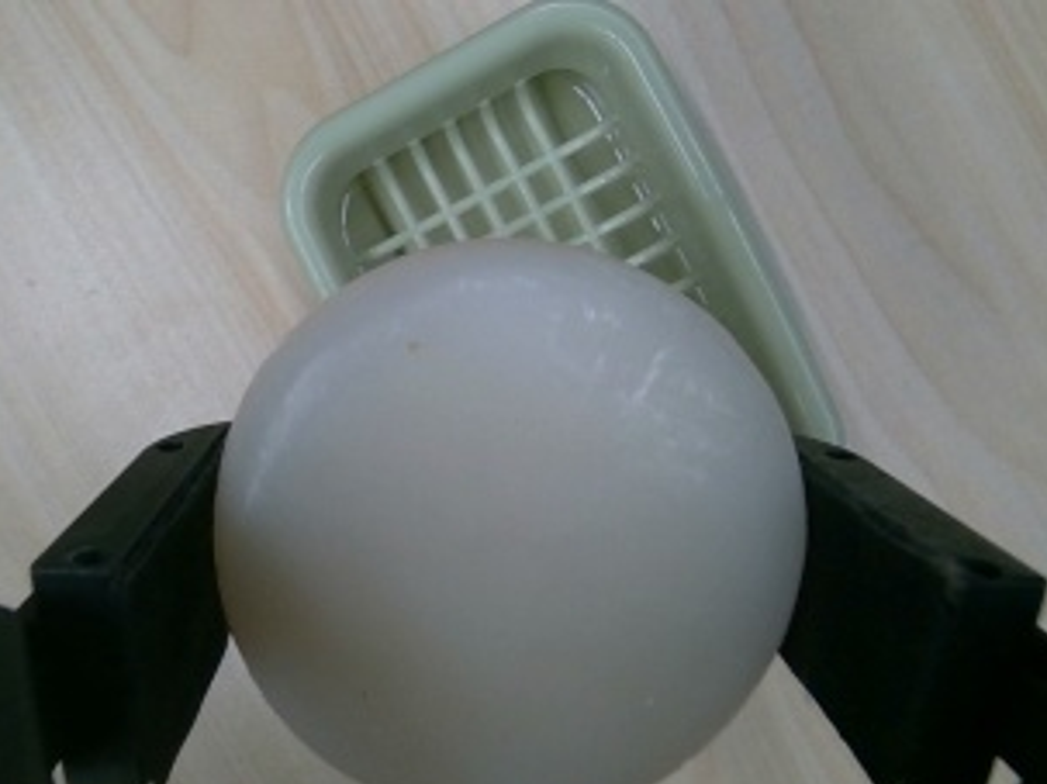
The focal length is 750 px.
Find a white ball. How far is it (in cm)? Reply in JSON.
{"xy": [513, 502], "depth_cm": 7.4}
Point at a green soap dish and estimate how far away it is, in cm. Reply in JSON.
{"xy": [533, 139], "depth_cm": 17.1}
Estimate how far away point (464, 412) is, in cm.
7.3
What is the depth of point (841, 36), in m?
0.175
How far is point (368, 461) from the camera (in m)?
0.075
